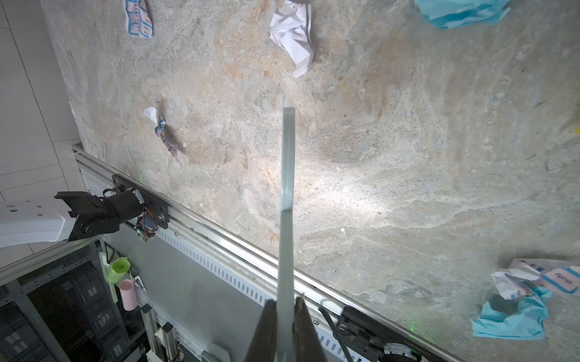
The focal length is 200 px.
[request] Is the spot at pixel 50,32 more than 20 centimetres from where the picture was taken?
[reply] yes
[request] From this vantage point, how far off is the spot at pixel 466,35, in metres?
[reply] Looks like 0.165 metres.
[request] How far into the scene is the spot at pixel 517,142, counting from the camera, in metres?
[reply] 0.172 metres or so.
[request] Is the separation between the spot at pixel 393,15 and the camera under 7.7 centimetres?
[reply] no
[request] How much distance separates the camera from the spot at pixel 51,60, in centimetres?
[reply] It's roughly 51.8 centimetres from the lens.
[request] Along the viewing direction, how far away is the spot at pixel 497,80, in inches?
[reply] Around 6.5 inches.
